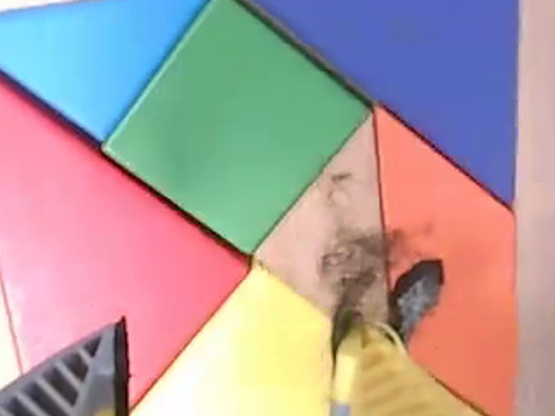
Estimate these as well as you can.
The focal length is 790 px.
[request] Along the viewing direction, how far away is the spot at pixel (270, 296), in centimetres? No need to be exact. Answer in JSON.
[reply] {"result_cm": 16}
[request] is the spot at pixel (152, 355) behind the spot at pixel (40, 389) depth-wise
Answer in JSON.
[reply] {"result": true}
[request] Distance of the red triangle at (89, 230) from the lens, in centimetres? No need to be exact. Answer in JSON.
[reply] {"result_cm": 15}
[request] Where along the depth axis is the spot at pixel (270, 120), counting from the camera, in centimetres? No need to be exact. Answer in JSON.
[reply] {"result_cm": 15}
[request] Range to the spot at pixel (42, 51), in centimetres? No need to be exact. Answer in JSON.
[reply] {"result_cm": 14}
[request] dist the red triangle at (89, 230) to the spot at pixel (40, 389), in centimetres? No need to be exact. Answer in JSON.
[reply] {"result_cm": 5}
